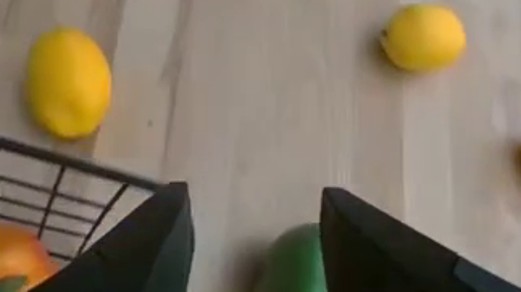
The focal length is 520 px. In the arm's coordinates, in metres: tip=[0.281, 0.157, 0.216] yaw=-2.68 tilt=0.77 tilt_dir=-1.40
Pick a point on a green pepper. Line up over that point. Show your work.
Green pepper: pixel (297, 291)
Spot straight below the gripper: (130, 277)
Error right in the image ~ 0.080 m
Error up in the image ~ -0.010 m
Image right, in the arm's axes = (cos(yaw), sin(yaw)) = (cos(-2.68), sin(-2.68)) = (-0.895, -0.445)
Image up, in the arm's axes = (-sin(yaw), cos(yaw)) = (0.445, -0.895)
Move = error right * image right + error up * image up = 0.080 * (-0.895, -0.445) + (-0.010) * (0.445, -0.895) = (-0.076, -0.027) m
Goal = tip + move = (0.281, 0.157) + (-0.076, -0.027) = (0.205, 0.130) m
Length of the move = sqrt((-0.076)**2 + (-0.027)**2) = 0.081 m
Lined up before the move (within 0.02 m)? 0.081 >= 0.02, so no
